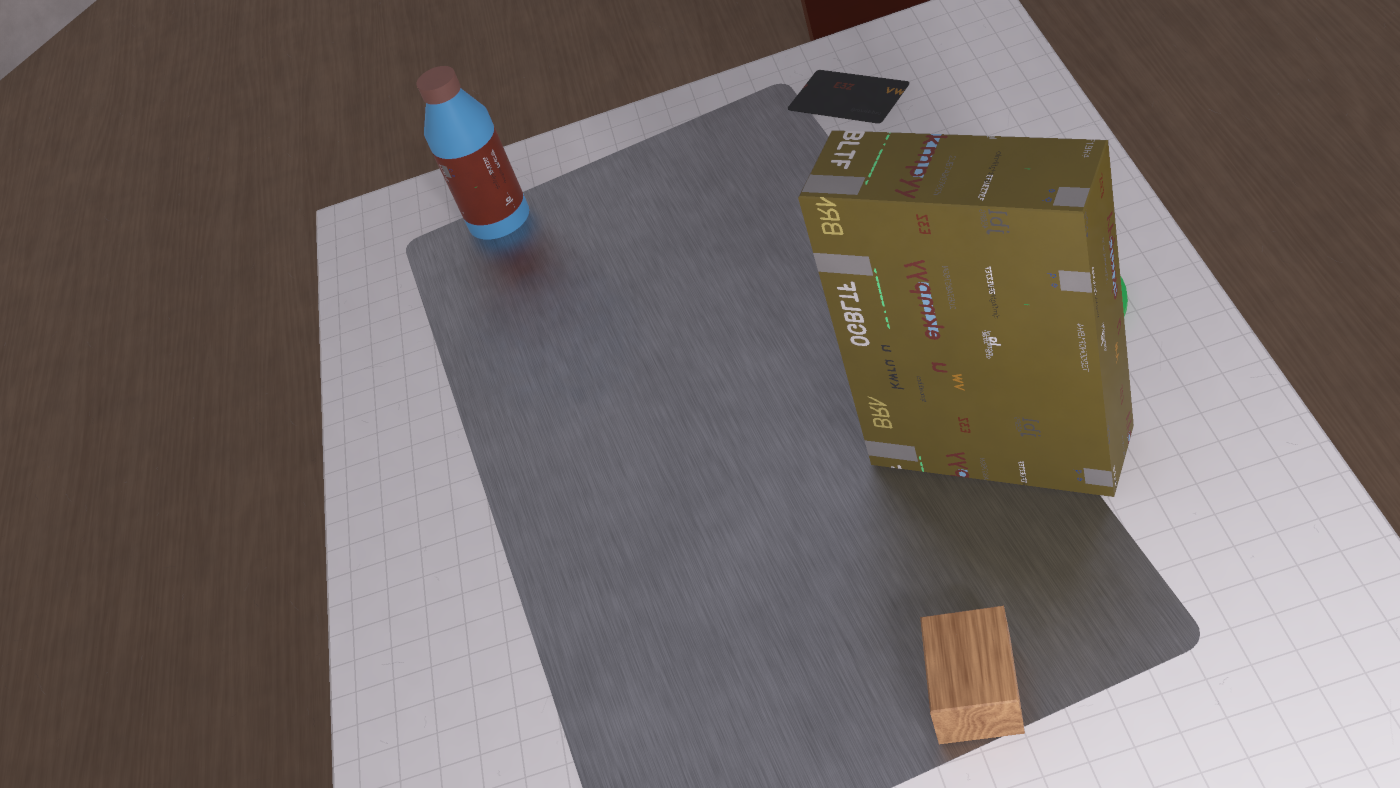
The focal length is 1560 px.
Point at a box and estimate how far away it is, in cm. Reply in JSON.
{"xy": [977, 303], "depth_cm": 83.2}
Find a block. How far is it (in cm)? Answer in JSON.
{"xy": [971, 675], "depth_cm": 81.5}
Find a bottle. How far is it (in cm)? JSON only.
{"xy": [471, 156], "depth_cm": 118.3}
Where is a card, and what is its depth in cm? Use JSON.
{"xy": [849, 96], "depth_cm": 124.6}
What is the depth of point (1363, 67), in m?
2.070
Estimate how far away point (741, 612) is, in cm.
92.3
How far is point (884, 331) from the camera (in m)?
0.877
